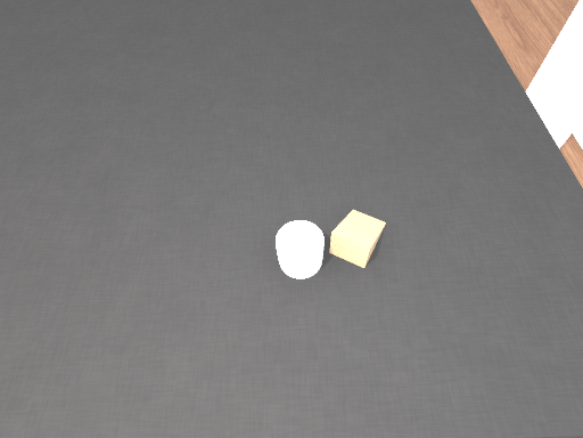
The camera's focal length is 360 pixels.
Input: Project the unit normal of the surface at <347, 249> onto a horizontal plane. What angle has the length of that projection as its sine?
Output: 90°
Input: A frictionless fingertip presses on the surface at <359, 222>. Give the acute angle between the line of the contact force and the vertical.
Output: 33°
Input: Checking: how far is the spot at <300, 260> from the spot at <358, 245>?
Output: 7.1 centimeters
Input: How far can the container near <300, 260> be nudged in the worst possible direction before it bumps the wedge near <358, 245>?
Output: 1.0 centimeters
